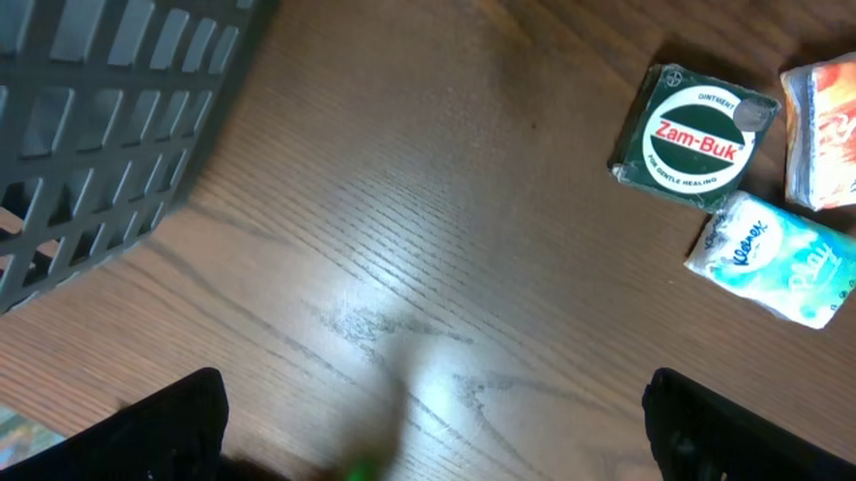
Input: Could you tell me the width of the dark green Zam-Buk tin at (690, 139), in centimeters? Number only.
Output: 6
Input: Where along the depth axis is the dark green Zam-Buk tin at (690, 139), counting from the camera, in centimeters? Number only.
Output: 23
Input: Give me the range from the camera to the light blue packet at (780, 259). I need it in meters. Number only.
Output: 0.23
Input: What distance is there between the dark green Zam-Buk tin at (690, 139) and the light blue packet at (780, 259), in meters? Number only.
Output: 0.08
